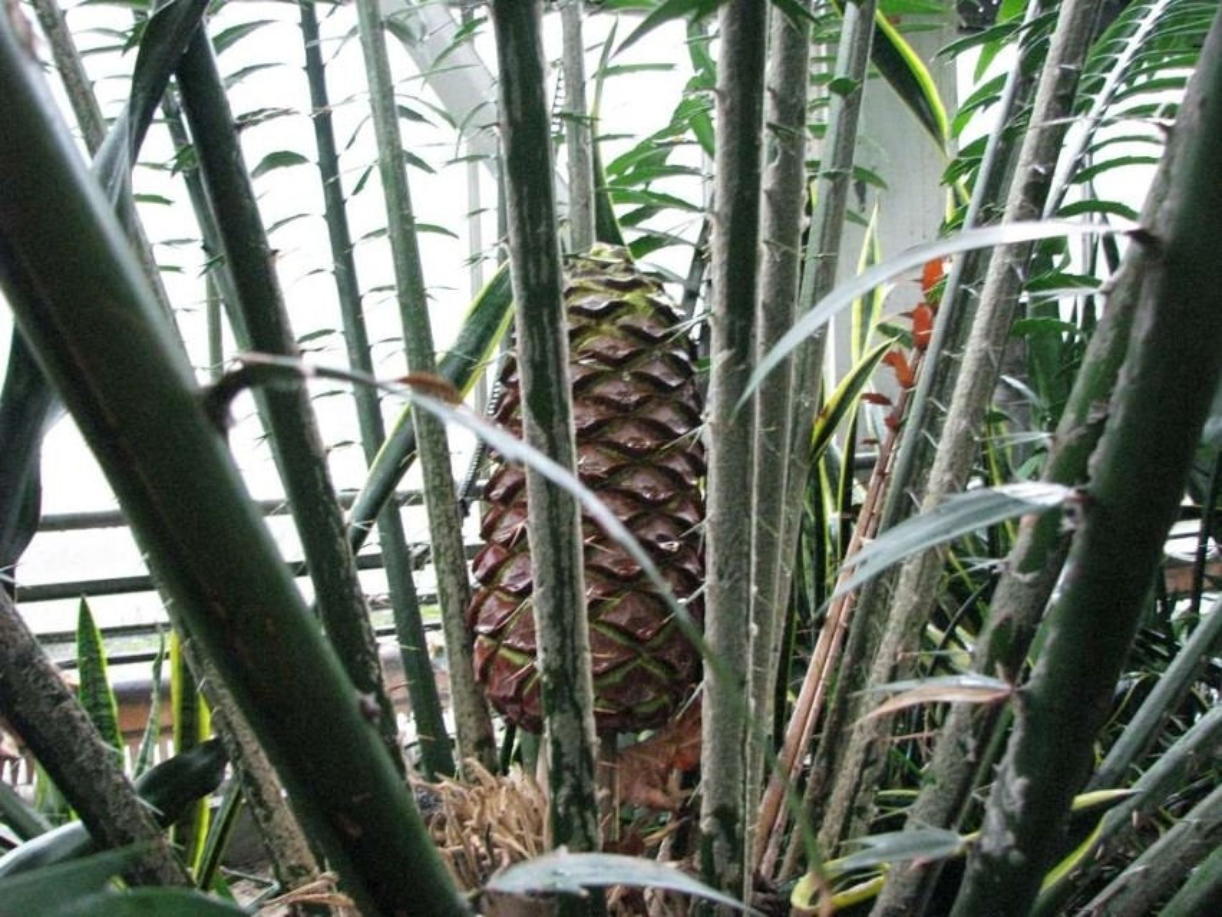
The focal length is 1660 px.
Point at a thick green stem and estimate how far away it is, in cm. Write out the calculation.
Pixel: (281, 402)
Edges: (195, 35), (396, 764)
Span in pixels = sqrt((396 - 195)^2 + (764 - 35)^2) = 756 px
True span ≈ 49.0 cm
Depth = focal length * true span / span in pixels = 1660 * 49.0 / 756 = 107.6 cm
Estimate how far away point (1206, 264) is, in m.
0.787
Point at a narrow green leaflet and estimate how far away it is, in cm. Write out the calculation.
Pixel: (911, 263)
Edges: (747, 381), (1129, 223)
Span in pixels = sqrt((1129 - 747)^2 + (381 - 223)^2) = 413 px
True span ≈ 20.3 cm
Depth = focal length * true span / span in pixels = 1660 * 20.3 / 413 = 81.6 cm
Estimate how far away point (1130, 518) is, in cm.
82.5
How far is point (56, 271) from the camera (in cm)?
72.7
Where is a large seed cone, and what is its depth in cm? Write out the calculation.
Pixel: (631, 484)
Edges: (597, 725), (627, 256)
Span in pixels = sqrt((627 - 597)^2 + (725 - 256)^2) = 470 px
True span ≈ 39.1 cm
Depth = focal length * true span / span in pixels = 1660 * 39.1 / 470 = 138.1 cm
